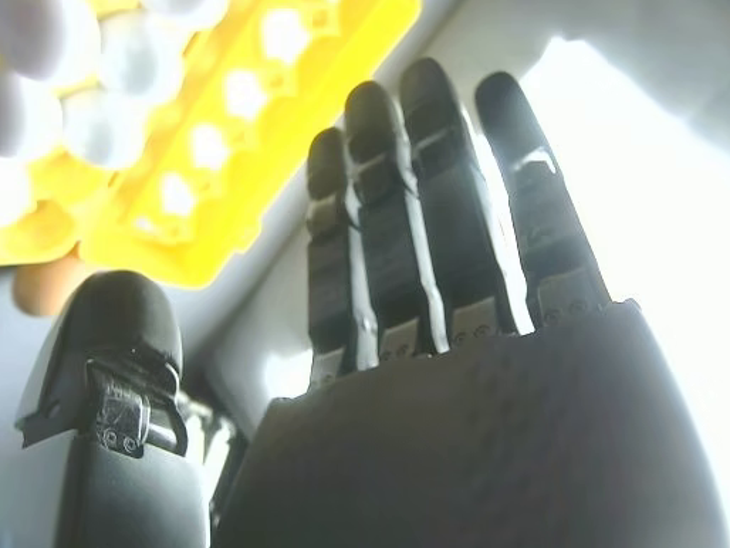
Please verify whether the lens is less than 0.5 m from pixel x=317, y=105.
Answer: yes
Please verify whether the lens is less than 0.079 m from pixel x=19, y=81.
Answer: no
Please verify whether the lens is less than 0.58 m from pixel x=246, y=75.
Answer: yes
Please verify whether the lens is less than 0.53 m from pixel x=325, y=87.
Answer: yes
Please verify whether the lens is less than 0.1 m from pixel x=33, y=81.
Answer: no
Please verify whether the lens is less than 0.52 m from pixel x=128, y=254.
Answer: yes
